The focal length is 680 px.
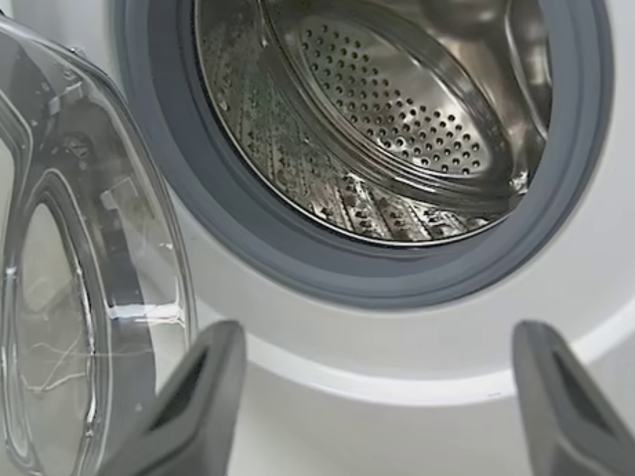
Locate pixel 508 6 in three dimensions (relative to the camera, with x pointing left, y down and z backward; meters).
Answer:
(-0.206, -0.250, -0.744)

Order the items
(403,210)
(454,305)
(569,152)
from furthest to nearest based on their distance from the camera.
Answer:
(403,210)
(454,305)
(569,152)

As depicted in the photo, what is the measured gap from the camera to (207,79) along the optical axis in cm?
58.4

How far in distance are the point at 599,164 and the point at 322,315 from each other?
250 mm

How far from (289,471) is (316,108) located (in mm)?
473

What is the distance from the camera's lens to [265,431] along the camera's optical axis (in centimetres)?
63.6

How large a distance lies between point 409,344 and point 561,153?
7.76 inches

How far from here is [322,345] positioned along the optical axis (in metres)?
0.572

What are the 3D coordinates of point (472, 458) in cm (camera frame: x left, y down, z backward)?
(-12.8, 18.2, -54.0)

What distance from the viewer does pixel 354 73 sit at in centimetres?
86.5

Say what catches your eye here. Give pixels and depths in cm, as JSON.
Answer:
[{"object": "grey gasket", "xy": [372, 278], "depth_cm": 52.6}]

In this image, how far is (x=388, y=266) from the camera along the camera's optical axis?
0.527 metres

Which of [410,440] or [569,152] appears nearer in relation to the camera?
[569,152]

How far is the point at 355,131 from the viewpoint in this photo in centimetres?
90.1

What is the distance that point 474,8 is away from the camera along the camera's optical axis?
77.7cm

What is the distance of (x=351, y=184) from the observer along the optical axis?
2.858 feet

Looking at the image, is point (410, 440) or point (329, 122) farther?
point (329, 122)

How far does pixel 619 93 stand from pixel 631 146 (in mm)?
33
